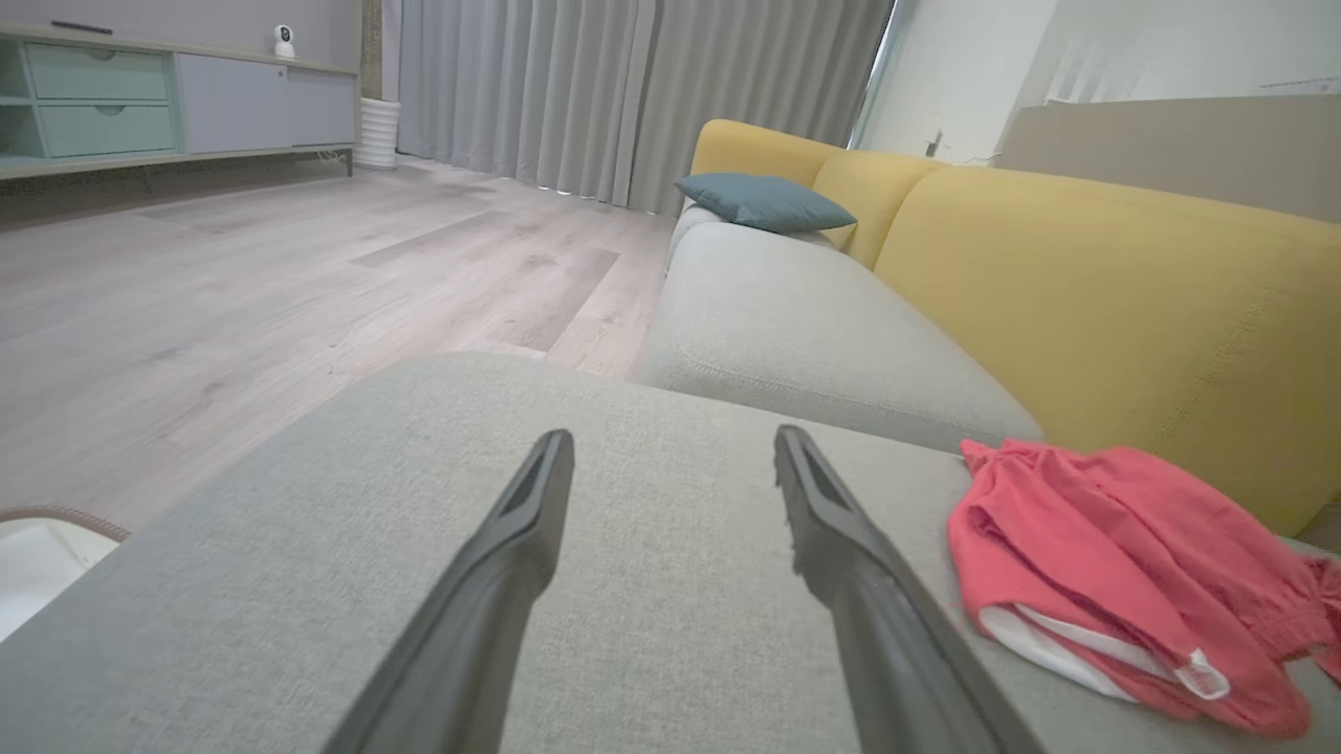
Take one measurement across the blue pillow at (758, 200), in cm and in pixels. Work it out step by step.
True span: about 63.8 cm
Opposite edges: (677, 182), (855, 222)
Apparent span = sqrt((855 - 677)^2 + (222 - 182)^2) = 182 px
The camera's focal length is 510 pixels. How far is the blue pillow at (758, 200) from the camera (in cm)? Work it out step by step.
Distance = focal length * true span / apparent span = 510 * 63.8 / 182 = 178.8 cm
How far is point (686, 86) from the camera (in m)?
3.258
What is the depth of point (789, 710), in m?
0.221
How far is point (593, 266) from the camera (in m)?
2.095
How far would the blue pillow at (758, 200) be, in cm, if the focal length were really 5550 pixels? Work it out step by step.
Distance = focal length * true span / apparent span = 5550 * 63.8 / 182 = 1945.5 cm
